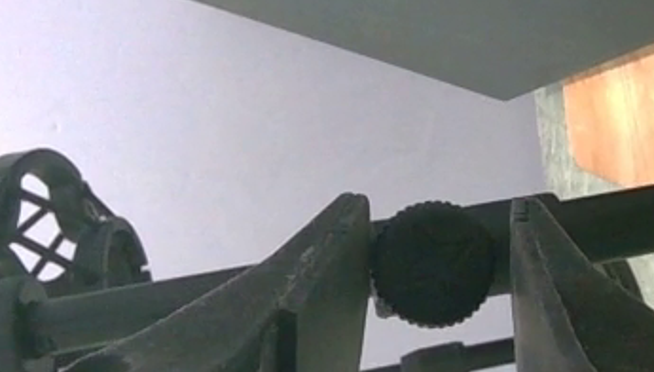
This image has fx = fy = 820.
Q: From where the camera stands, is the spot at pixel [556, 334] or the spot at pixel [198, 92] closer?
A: spot at pixel [556, 334]
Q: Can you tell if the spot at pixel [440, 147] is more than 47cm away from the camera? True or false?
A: true
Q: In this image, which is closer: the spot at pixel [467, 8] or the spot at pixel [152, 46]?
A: spot at pixel [467, 8]
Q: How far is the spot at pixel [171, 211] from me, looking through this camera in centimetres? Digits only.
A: 76.8
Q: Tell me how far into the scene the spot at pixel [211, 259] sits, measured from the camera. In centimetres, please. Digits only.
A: 77.9
